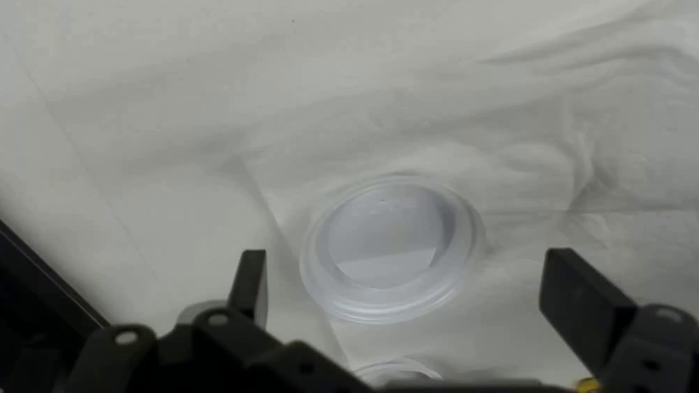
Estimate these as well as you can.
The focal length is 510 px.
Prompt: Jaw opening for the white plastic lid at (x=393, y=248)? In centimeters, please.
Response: The white plastic lid at (x=393, y=248): about 9.0 cm.

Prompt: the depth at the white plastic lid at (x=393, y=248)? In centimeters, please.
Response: Roughly 27.0 cm from the viewpoint.

